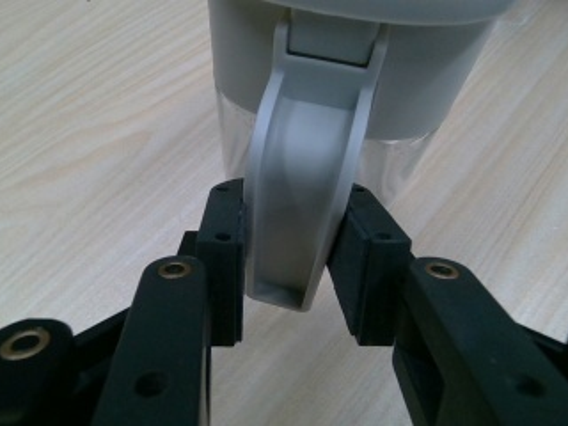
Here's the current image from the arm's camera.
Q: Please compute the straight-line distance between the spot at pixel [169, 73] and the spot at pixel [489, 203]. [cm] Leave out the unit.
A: 18.1
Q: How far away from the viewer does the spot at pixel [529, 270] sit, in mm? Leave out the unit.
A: 168
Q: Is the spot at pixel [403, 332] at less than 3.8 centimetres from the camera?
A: no
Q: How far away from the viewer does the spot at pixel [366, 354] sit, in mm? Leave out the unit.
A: 146
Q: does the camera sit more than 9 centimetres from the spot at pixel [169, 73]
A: yes
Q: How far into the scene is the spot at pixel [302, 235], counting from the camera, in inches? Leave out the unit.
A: 3.6
